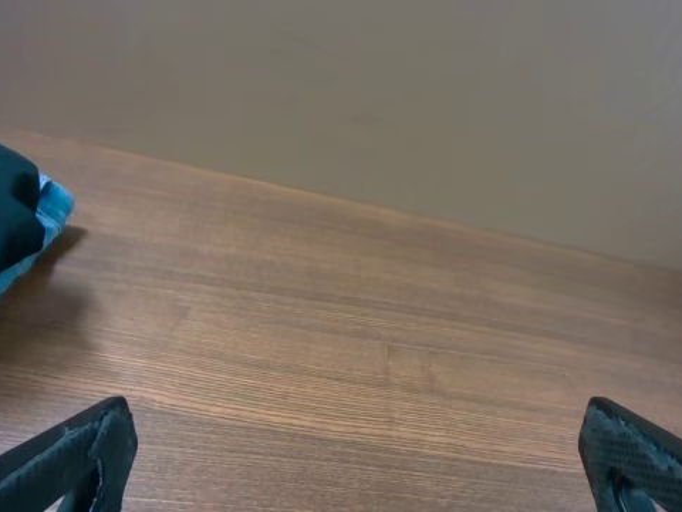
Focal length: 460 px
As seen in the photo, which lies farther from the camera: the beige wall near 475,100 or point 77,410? beige wall near 475,100
